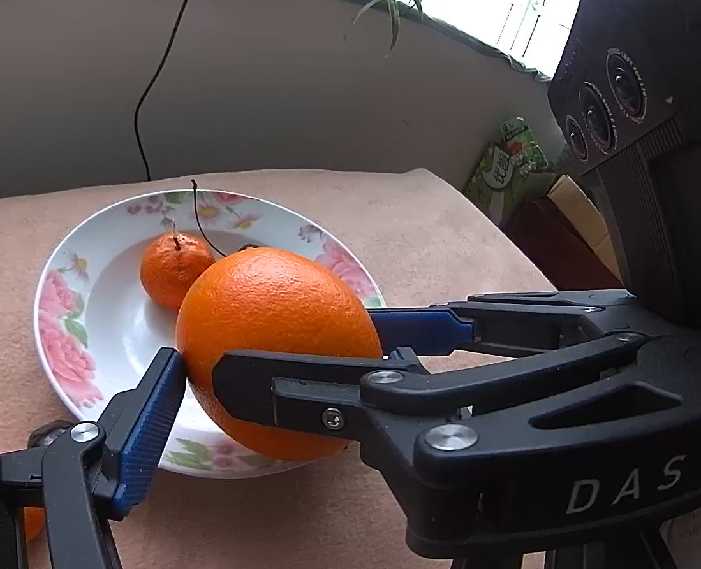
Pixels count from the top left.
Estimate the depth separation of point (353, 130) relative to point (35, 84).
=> 29.7 cm behind.
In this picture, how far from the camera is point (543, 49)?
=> It's about 158.7 cm away.
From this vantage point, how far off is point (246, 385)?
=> I'd say 9.2 cm.
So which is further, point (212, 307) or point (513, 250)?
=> Probably point (513, 250).
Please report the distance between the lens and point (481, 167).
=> About 80.5 cm from the camera.
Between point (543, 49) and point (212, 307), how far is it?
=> 218.4 cm
